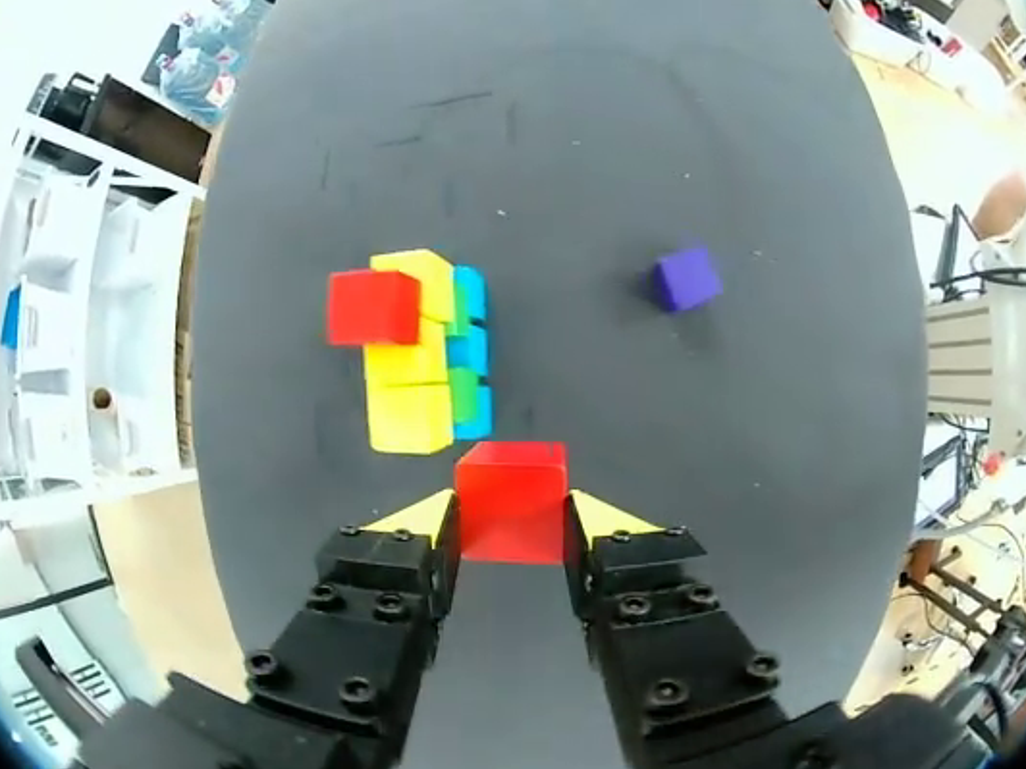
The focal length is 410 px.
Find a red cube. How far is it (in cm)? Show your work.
Position in the image: (373, 303)
Edges: (375, 270), (375, 344)
Apparent size = 344 - 270 = 74 px
True size ≈ 2.9 cm
Depth = focal length · true size / apparent size = 410 · 2.9 / 74 = 16.1 cm
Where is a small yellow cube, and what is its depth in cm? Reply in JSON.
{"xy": [417, 363], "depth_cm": 17.9}
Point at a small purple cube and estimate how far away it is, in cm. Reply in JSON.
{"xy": [687, 280], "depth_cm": 21.3}
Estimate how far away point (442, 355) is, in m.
0.20
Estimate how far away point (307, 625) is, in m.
0.05
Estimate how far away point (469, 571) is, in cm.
25.6
